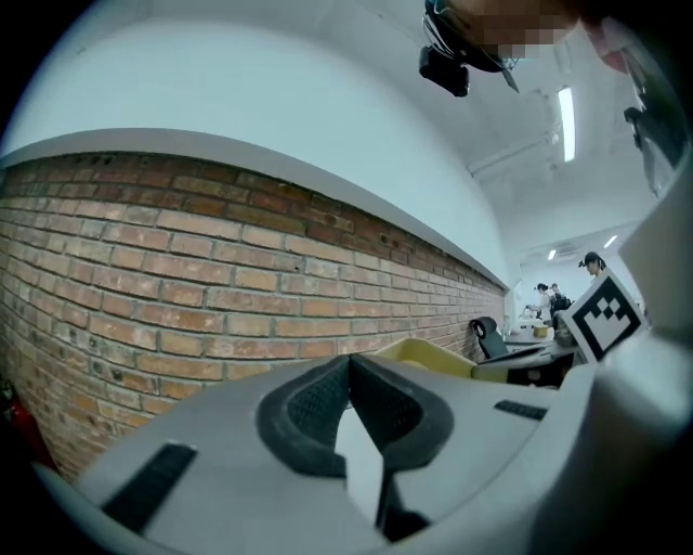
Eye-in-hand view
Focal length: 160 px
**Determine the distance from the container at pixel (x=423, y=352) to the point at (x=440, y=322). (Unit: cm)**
72 centimetres

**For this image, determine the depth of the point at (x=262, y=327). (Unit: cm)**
37 centimetres

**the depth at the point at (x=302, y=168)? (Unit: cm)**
37 centimetres

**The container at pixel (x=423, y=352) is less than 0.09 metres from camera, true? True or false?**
False

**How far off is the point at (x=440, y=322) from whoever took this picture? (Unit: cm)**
81 centimetres

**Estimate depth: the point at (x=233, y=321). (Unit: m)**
0.34 metres

